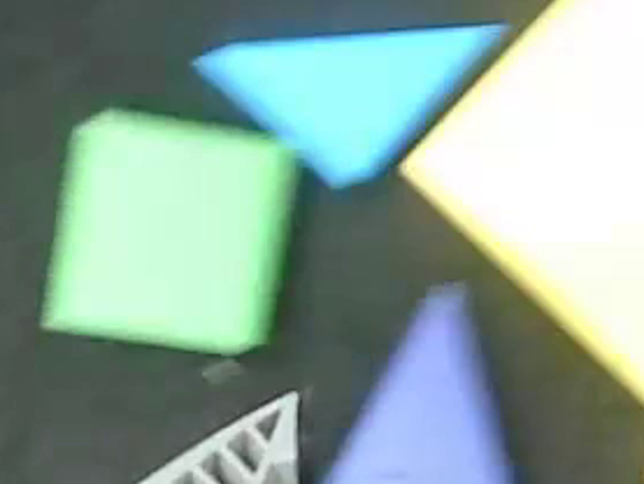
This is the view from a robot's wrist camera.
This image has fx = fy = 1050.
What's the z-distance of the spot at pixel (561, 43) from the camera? Approximately 179 mm.
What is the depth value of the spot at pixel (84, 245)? Approximately 177 mm.
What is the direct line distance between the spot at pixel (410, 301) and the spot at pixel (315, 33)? Approximately 49 mm.
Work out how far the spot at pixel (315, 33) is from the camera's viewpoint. Approximately 183 mm.
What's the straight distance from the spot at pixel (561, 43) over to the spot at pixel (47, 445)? Approximately 112 mm.
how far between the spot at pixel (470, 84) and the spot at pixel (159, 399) Approximately 76 mm.
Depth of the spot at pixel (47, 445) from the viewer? Approximately 186 mm.
